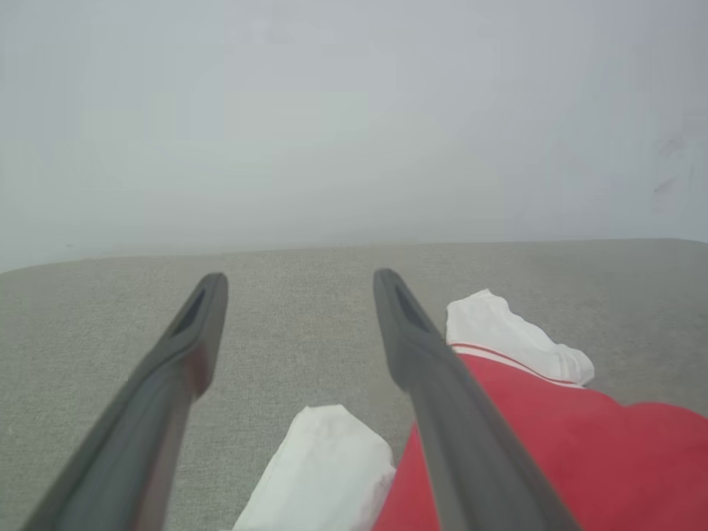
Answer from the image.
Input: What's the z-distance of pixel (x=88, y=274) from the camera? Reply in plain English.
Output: The camera's distance to pixel (x=88, y=274) comes out to 16.3 inches.
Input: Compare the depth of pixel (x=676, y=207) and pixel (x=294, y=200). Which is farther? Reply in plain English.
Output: In terms of distance to the camera, between pixel (x=676, y=207) and pixel (x=294, y=200) the larger belongs to pixel (x=676, y=207).
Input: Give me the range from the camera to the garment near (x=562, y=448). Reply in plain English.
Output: The camera is separated from the garment near (x=562, y=448) by 8.7 inches.
